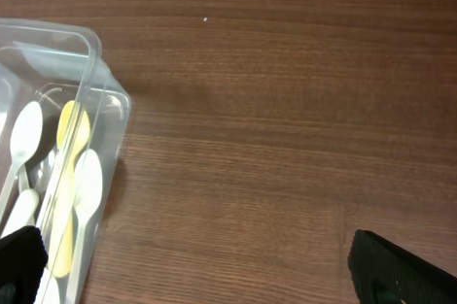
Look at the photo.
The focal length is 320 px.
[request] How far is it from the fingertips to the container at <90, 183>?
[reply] 20.6 centimeters.
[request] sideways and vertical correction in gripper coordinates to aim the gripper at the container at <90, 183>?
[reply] 9.4 centimeters to the left; 8.9 centimeters down.
